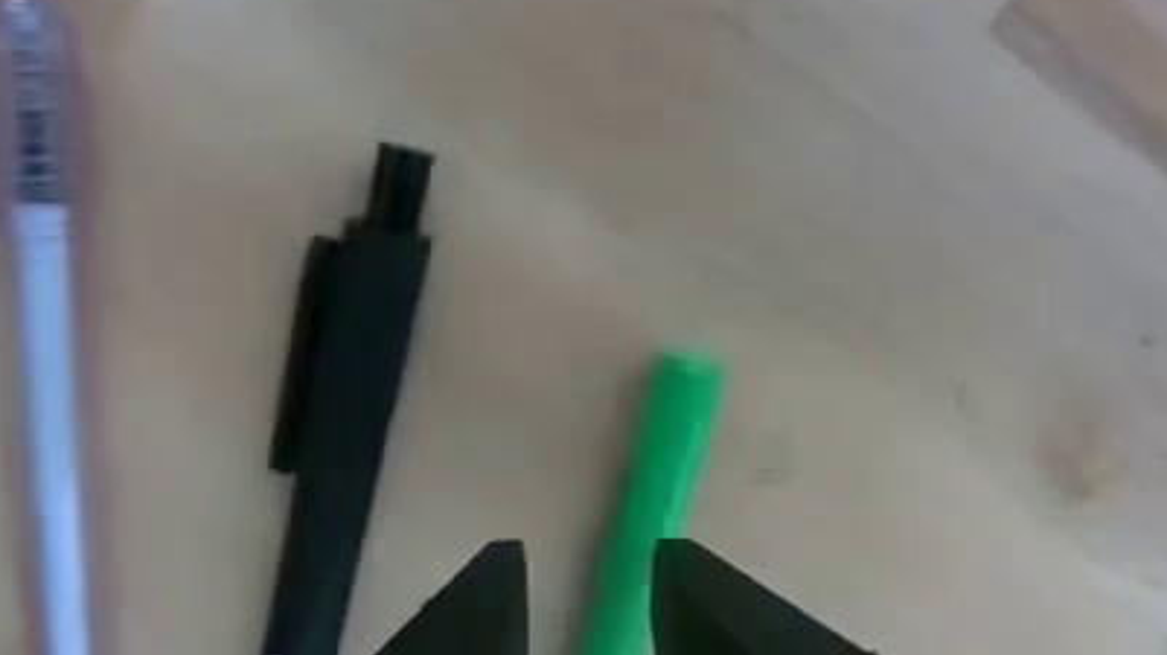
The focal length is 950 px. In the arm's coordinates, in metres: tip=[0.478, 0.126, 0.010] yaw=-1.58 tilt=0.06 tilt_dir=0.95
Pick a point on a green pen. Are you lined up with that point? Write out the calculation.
Green pen: at (647, 478)
Going straight down, the gripper lands at: (614, 550)
Gap right in the picture ≈ 0.004 m
Gap up in the picture ≈ 0.010 m
Picture right, in the arm's axes = (cos(yaw), sin(yaw)) = (cos(-1.58), sin(-1.58)) = (-0.009, -1.000)
Picture up, in the arm's axes = (-sin(yaw), cos(yaw)) = (1.000, -0.009)
Move = gap right × picture right + gap up × picture up = 0.004 × (-0.009, -1.000) + 0.010 × (1.000, -0.009) = (0.010, -0.004) m
New position = tip + move = (0.478, 0.126) + (0.010, -0.004) = (0.488, 0.122) m
Distance to move = √(0.010² + (-0.004)²) = 0.011 m
Lined up (within 0.02 m)? 0.011 < 0.02, so yes
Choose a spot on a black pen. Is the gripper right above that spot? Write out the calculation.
Black pen: at (333, 420)
Going straight down, the gripper lands at: (614, 550)
Gap right in the picture ≈ -0.034 m
Gap up in the picture ≈ 0.018 m
Picture right, in the arm's axes = (cos(yaw), sin(yaw)) = (cos(-1.58), sin(-1.58)) = (-0.009, -1.000)
Picture up, in the arm's axes = (-sin(yaw), cos(yaw)) = (1.000, -0.009)
Move = gap right × picture right + gap up × picture up = -0.034 × (-0.009, -1.000) + 0.018 × (1.000, -0.009) = (0.018, 0.034) m
New position = tip + move = (0.478, 0.126) + (0.018, 0.034) = (0.496, 0.160) m
Distance to move = √(0.018² + 0.034²) = 0.038 m
Lined up (within 0.02 m)? 0.038 ≥ 0.02, so no
